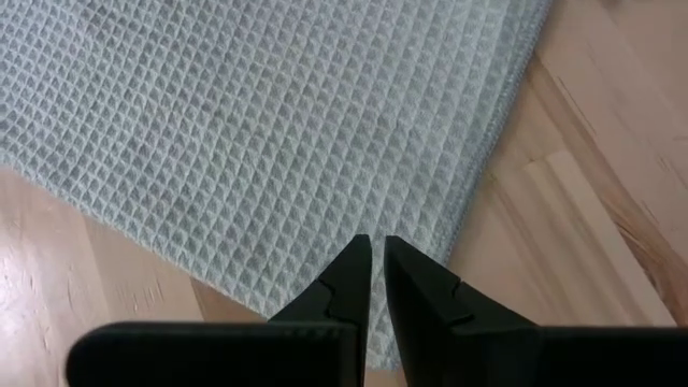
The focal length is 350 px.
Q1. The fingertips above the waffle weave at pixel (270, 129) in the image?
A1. no

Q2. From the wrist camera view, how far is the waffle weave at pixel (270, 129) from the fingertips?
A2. 9.4 cm

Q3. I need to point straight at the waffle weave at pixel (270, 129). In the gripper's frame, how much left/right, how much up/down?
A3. left: 4.8 cm, then up: 2.8 cm

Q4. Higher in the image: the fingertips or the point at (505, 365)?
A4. the fingertips

